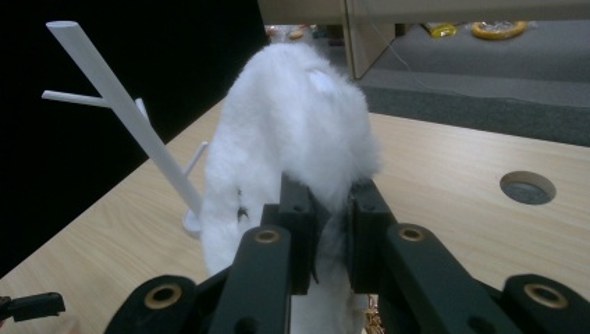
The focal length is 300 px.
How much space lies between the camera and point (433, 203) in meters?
0.344

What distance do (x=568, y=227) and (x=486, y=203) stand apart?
69mm

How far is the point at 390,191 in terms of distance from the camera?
372 mm

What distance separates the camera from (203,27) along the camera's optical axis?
1.162 metres

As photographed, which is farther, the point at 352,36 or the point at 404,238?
the point at 352,36

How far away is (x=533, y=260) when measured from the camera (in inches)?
10.81

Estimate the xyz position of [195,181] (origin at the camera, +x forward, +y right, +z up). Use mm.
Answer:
(477, -156, -23)

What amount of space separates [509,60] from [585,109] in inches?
19.95

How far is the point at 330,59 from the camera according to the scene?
7.123ft

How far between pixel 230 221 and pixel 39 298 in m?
0.298

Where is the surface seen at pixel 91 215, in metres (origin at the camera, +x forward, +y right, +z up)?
(0.481, -0.326, -0.077)

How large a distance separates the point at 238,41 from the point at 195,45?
0.764ft

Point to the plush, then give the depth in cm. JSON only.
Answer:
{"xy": [291, 132], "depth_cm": 9.1}

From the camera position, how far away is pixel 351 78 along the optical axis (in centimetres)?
190.0

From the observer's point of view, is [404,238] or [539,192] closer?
[404,238]

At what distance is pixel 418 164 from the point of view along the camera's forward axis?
0.391 m

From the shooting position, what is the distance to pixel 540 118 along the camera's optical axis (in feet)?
4.262

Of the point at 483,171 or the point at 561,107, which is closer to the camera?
the point at 483,171
